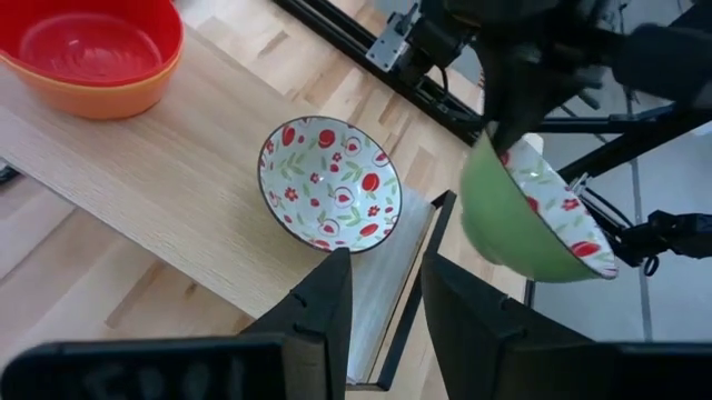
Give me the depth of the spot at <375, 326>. 309 millimetres
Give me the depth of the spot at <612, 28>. 185 millimetres
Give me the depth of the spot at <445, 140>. 696 millimetres
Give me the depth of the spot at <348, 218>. 321 millimetres
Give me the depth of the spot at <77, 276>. 357 millimetres
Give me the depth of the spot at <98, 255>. 375 millimetres
